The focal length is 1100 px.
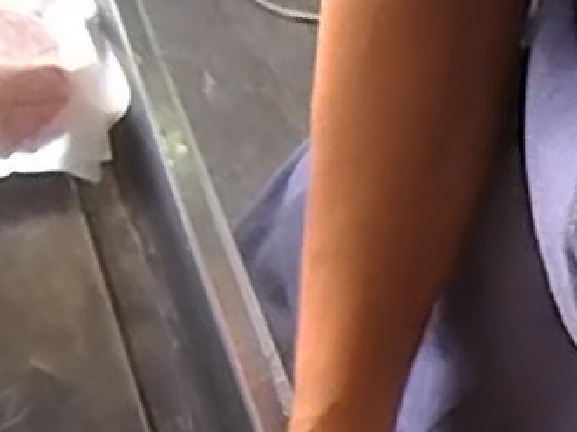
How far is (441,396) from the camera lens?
40.9 centimetres

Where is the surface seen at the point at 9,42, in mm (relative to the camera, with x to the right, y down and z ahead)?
(-132, -82, 519)

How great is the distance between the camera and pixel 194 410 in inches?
19.79

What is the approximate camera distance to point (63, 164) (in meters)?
0.51

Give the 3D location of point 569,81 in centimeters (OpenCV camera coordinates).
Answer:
(7.6, -3.7, 31.8)

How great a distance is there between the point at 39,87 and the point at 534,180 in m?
0.28

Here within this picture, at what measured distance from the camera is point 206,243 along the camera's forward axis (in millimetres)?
499

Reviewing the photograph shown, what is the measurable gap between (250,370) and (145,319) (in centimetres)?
7.6

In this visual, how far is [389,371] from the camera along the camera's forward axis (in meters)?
0.37

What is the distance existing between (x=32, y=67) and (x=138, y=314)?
128 mm

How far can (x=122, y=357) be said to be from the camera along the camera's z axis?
1.680 ft

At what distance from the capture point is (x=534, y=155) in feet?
1.03

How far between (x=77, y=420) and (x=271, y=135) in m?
0.90

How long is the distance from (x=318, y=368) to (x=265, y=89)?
1.06 m

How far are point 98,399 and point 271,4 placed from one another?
3.375 feet

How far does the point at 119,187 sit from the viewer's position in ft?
1.77

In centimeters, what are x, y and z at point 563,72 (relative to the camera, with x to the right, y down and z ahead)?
(7.5, -3.9, 31.9)

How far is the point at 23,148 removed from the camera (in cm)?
51.0
